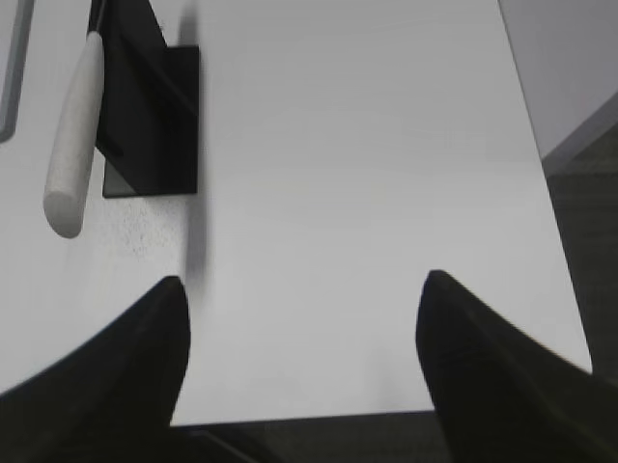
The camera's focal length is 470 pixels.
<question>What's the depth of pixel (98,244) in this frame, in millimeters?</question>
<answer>388 millimeters</answer>
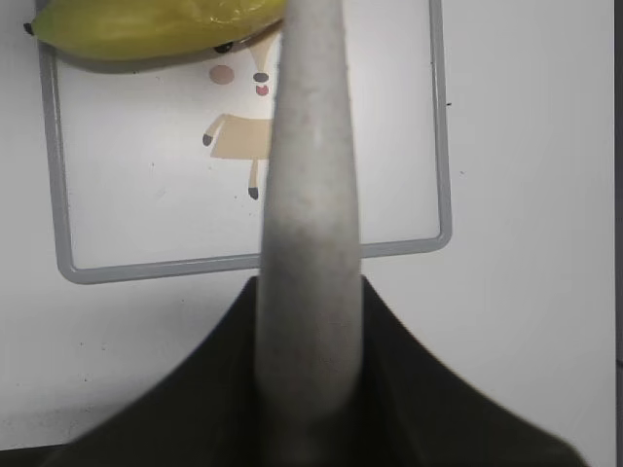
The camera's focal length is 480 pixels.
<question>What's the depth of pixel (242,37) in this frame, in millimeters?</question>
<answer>247 millimeters</answer>
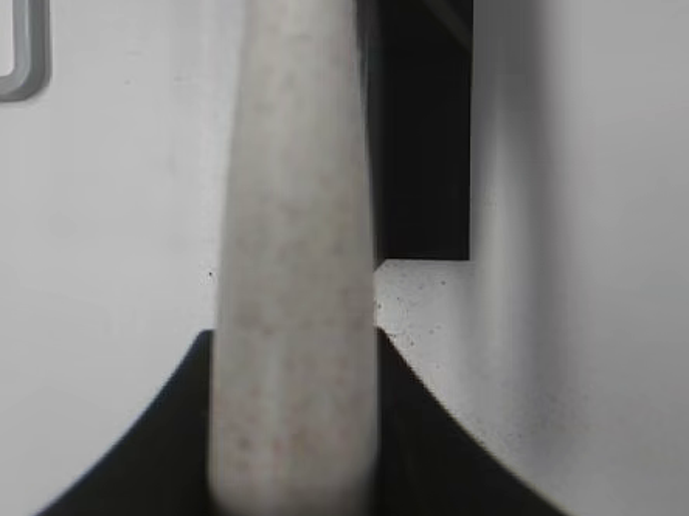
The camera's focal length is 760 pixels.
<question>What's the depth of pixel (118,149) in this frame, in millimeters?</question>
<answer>291 millimeters</answer>
